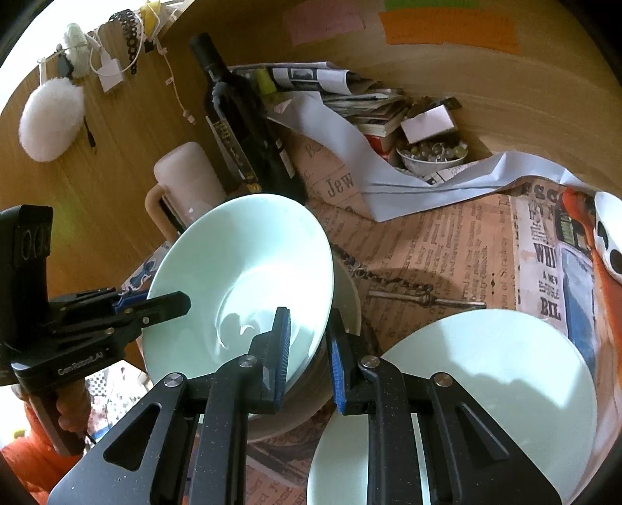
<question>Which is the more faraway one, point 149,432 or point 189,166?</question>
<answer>point 189,166</answer>
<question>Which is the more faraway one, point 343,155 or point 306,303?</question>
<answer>point 343,155</answer>
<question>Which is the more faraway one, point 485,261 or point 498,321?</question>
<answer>point 485,261</answer>
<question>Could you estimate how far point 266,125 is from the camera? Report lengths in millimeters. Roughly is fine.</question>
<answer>264</answer>
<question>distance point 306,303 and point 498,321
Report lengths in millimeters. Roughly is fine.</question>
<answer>126</answer>
